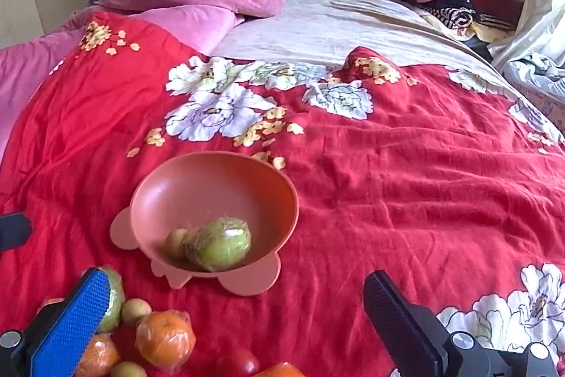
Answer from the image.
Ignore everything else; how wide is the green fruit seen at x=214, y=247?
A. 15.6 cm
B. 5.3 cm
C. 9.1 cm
B.

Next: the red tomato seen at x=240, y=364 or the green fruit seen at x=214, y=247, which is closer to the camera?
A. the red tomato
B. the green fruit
A.

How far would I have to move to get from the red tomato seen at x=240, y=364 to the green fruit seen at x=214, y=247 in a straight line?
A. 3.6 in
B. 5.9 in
A.

